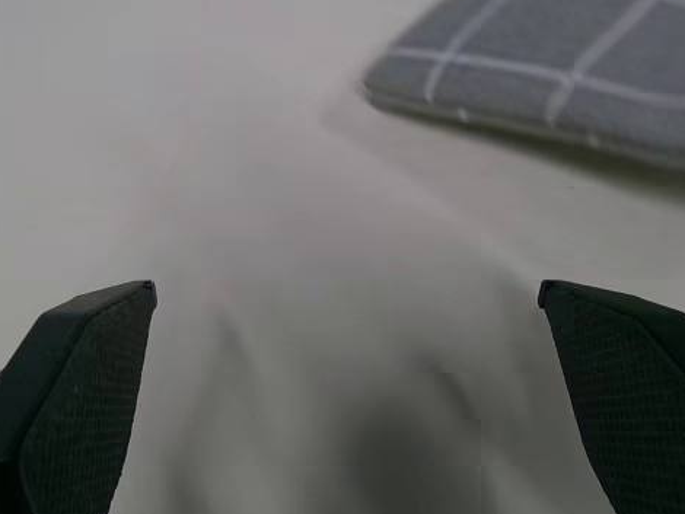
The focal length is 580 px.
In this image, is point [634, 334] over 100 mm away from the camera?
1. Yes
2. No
2
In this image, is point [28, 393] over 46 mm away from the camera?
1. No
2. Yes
2
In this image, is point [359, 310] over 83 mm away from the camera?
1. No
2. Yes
2
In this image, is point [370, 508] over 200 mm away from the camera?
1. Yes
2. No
2
